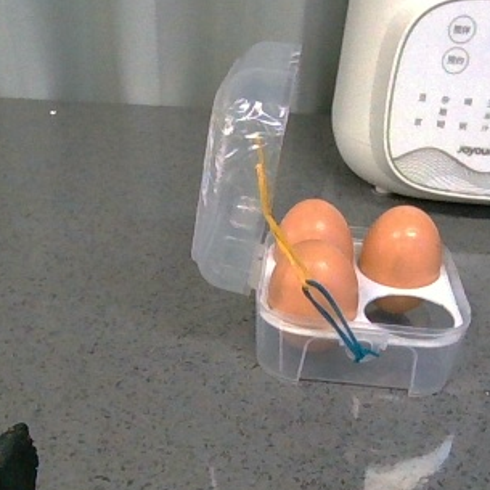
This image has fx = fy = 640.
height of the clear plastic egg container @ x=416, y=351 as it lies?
14.1 cm
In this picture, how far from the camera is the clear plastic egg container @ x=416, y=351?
29.1 cm
